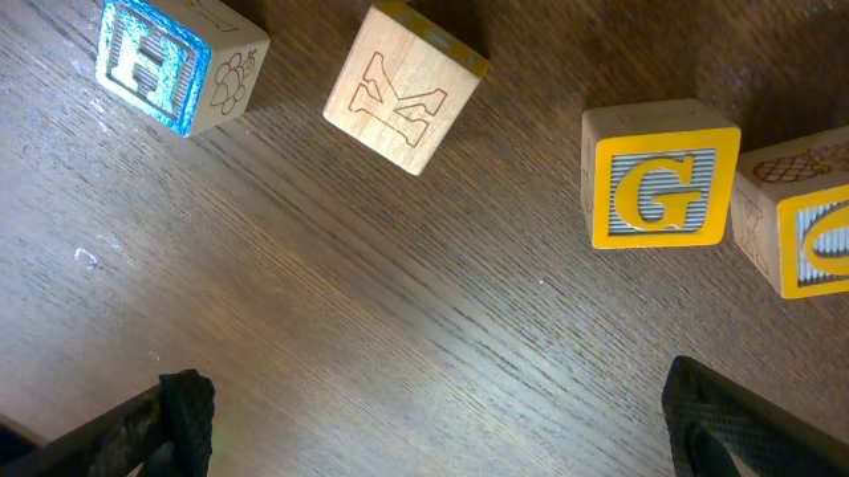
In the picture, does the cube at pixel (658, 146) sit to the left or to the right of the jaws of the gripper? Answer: Right
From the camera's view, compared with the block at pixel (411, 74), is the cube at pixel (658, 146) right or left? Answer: Right
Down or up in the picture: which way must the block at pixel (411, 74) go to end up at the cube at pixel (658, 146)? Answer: Down
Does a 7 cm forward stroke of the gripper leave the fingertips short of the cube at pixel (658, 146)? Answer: No
